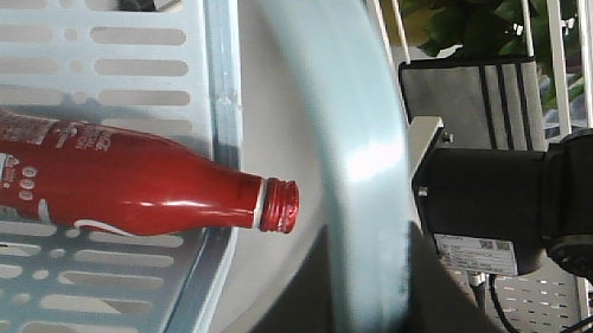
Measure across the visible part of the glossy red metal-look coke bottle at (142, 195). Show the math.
Actual span ≈ 4.7 cm
Edges: (137, 234), (152, 135)
Apparent span = √((152 - 137)² + (234 - 135)²) = 100 px
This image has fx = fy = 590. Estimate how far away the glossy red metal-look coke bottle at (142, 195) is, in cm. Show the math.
Depth = focal length · actual span / apparent span = 590 · 4.7 / 100 = 27.7 cm
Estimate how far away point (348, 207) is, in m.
0.080
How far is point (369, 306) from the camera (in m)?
0.083
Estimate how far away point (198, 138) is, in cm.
30.4
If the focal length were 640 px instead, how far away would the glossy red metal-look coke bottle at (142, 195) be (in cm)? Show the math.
Depth = focal length · actual span / apparent span = 640 · 4.7 / 100 = 30.1 cm
